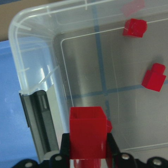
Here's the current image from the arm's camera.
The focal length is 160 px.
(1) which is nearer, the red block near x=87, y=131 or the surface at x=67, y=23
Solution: The red block near x=87, y=131, by the look of it.
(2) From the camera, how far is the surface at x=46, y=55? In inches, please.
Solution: The camera is 11.8 in from the surface at x=46, y=55.
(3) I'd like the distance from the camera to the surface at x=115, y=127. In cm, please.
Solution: The surface at x=115, y=127 sits about 41.0 cm away.
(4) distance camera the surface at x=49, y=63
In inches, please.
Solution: Somewhere near 12.4 in.
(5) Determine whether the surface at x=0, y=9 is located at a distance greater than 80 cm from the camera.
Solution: No
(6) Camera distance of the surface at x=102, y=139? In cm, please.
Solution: Somewhere near 13.8 cm.
